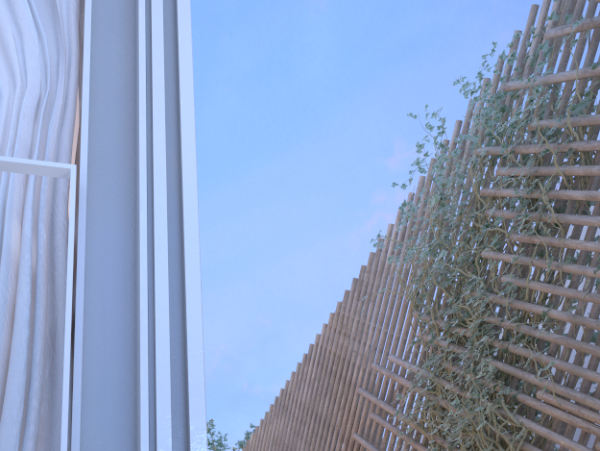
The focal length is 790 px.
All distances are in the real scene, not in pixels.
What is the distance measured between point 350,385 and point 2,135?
354 cm

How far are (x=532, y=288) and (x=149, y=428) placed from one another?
250 centimetres

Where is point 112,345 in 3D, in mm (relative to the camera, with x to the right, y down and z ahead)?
(-246, 146, 1056)

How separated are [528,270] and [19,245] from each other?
2538 mm

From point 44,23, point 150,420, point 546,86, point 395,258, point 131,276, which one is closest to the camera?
point 150,420

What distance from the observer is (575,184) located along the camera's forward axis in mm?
3228

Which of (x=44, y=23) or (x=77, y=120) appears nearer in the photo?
(x=44, y=23)

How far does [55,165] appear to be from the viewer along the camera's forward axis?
1102mm

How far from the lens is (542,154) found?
10.9 feet

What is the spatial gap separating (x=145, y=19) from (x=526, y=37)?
2.72 metres

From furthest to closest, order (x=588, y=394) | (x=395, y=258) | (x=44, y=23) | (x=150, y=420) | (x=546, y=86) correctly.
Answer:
(x=395, y=258)
(x=546, y=86)
(x=588, y=394)
(x=44, y=23)
(x=150, y=420)

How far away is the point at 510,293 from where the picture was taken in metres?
3.38

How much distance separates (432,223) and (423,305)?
37 centimetres

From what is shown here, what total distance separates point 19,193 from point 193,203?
0.29 metres

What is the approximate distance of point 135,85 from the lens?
1.38 meters

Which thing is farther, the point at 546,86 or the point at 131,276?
the point at 546,86

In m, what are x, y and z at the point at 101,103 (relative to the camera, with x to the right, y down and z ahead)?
(-0.30, -0.17, 1.35)

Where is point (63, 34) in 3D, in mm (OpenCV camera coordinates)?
(-393, -295, 1500)

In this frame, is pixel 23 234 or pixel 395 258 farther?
pixel 395 258

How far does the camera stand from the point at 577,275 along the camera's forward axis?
3.07 m

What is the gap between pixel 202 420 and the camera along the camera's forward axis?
932 mm

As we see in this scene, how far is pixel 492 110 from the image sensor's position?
3.82 meters

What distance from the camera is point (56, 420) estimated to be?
1.03 m
